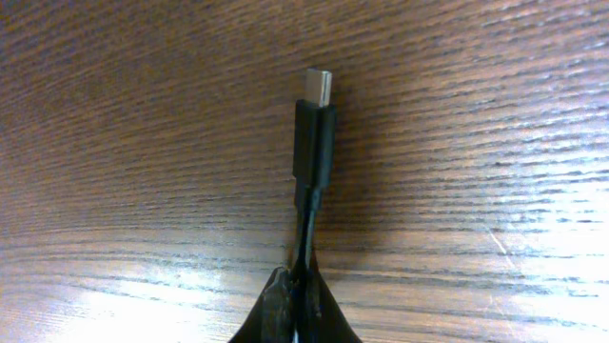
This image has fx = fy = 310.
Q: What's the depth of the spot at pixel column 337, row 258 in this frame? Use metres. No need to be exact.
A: 0.09 m
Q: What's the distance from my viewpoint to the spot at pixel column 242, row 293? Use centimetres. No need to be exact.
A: 11 cm
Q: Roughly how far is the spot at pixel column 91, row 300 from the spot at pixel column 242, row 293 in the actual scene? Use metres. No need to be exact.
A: 0.10 m
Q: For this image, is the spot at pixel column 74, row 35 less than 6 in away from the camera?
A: Yes
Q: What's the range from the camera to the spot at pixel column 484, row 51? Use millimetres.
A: 60 mm
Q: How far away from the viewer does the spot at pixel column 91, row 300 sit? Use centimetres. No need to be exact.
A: 16 cm
